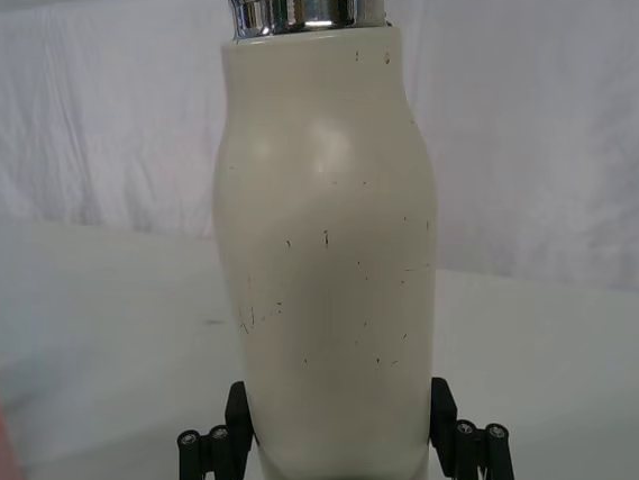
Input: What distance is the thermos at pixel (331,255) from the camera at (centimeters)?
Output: 10.9
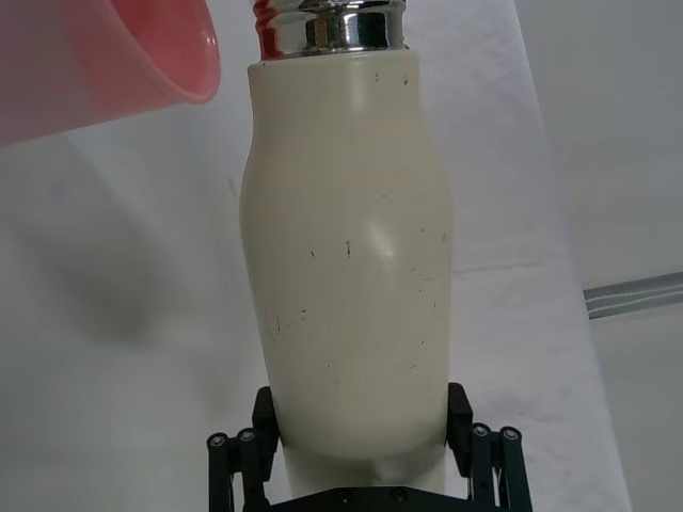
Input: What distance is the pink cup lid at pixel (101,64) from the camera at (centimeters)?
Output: 10.6
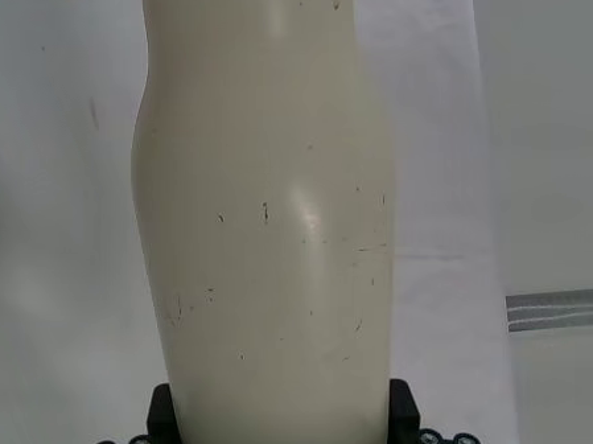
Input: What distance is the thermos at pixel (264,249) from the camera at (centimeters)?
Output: 11.5
